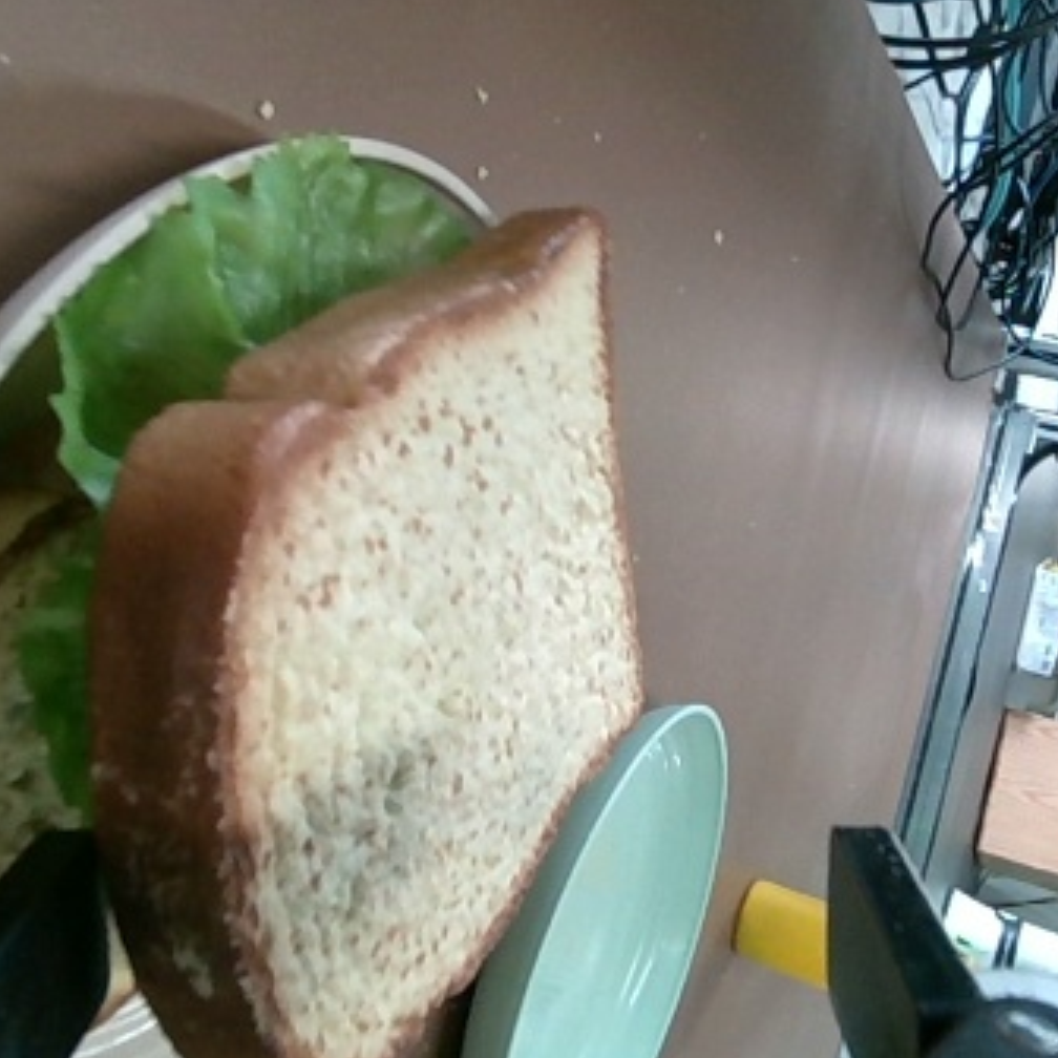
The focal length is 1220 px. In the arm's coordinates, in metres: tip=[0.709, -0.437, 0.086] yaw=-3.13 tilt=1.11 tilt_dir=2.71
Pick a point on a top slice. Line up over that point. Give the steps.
Top slice: pixel (382, 662)
Where the gripper would land: (413, 826)
Gap right in the picture: about 0.001 m
Gap up in the picture: about 0.027 m
Picture right, in the arm's axes = (cos(yaw), sin(yaw)) = (cos(-3.13), sin(-3.13)) = (-1.000, -0.012)
Picture up, in the arm's axes = (-sin(yaw), cos(yaw)) = (0.012, -1.000)
Move = gap right * picture right + gap up * picture up = 0.001 * (-1.000, -0.012) + 0.027 * (0.012, -1.000) = (-0.001, -0.027) m
Goal = tip + move = (0.709, -0.437) + (-0.001, -0.027) = (0.708, -0.464) m
Distance to move = sqrt((-0.001)^2 + (-0.027)^2) = 0.027 m
Already lined up (within 0.02 m)? 0.027 >= 0.02, so no
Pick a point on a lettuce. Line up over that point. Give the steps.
Lettuce: pixel (225, 284)
Where the gripper would land: (413, 826)
Gap right in the picture: about 0.034 m, ignoring height (the point only appears left of the landing spot because of the viewpoint)
Gap up in the picture: about 0.058 m
Picture right, in the arm's axes = (cos(yaw), sin(yaw)) = (cos(-3.13), sin(-3.13)) = (-1.000, -0.012)
Picture up, in the arm's axes = (-sin(yaw), cos(yaw)) = (0.012, -1.000)
Move = gap right * picture right + gap up * picture up = 0.034 * (-1.000, -0.012) + 0.058 * (0.012, -1.000) = (-0.033, -0.058) m
Goal = tip + move = (0.709, -0.437) + (-0.033, -0.058) = (0.676, -0.495) m
Distance to move = sqrt((-0.033)^2 + (-0.058)^2) = 0.067 m
Already lined up (within 0.02 m)? 0.067 >= 0.02, so no
